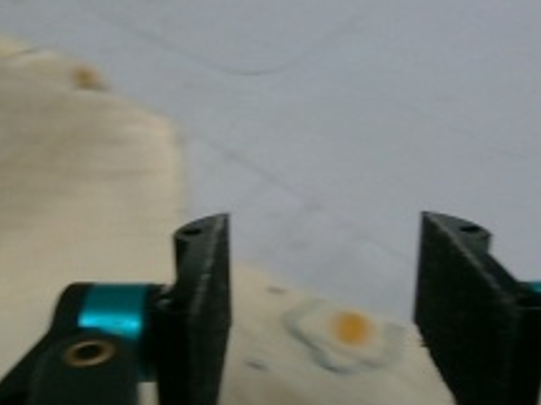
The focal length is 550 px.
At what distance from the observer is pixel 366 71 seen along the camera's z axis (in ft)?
0.740

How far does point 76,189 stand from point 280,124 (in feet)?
0.255

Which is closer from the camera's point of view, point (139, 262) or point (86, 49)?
point (139, 262)

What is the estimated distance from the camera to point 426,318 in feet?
0.325

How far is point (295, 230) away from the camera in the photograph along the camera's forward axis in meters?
0.176

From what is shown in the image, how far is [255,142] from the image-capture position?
204 millimetres

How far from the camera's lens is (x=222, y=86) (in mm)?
227

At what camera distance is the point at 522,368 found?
0.236ft

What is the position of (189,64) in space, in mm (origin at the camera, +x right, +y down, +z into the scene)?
(-34, -59, 238)

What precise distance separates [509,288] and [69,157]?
0.164 m

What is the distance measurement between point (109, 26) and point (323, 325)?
0.185 meters

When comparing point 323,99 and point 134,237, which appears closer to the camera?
point 134,237

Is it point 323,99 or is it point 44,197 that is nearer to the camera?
point 44,197

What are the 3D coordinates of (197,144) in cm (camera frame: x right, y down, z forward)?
(-2.7, -2.1, 20.5)

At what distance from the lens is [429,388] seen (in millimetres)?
139

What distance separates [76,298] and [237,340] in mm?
83

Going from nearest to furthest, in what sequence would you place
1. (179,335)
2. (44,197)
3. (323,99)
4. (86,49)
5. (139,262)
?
(179,335), (139,262), (44,197), (323,99), (86,49)

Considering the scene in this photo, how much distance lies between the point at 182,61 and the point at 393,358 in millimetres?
157

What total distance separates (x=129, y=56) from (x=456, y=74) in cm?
13.9

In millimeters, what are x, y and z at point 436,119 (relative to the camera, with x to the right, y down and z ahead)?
(61, -30, 204)

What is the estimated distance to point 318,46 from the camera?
0.239 metres

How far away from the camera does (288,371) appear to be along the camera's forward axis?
14.5 centimetres

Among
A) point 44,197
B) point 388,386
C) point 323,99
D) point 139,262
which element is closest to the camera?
point 388,386
